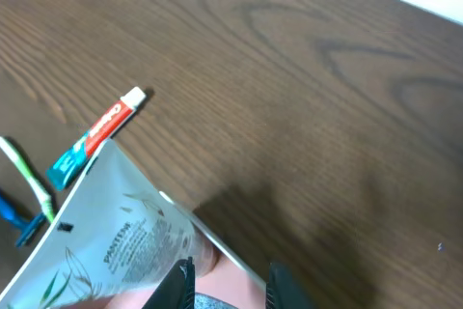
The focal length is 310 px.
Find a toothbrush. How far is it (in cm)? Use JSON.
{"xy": [44, 201], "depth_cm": 34.6}
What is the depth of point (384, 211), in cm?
30.1
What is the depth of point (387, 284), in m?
0.282
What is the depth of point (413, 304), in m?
0.274
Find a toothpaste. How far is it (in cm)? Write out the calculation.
Location: (68, 165)
Edges: (52, 183), (143, 91)
Span in the image = sqrt((143 - 52)^2 + (183 - 91)^2) = 129 px
Actual span: about 14.7 cm
Distance from the camera = focal length * actual span / span in the image = 310 * 14.7 / 129 = 35.3 cm
